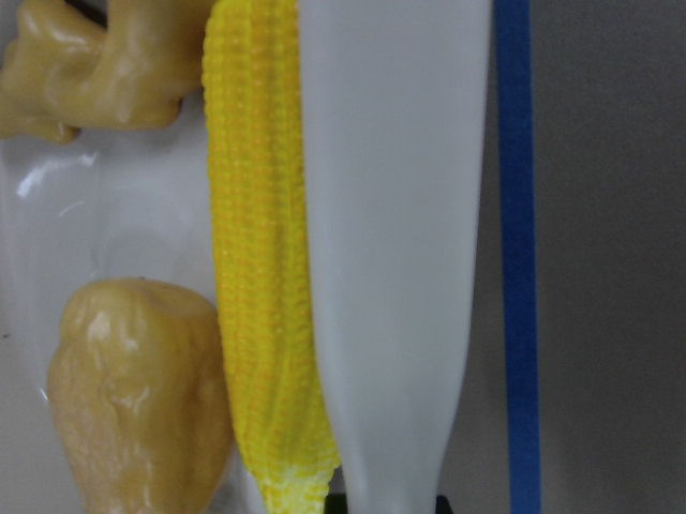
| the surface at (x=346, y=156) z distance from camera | 3.8 inches. |
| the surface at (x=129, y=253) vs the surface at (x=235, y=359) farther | The surface at (x=129, y=253). |
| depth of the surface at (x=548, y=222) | 6.0 inches. |
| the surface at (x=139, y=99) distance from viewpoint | 6.6 inches. |
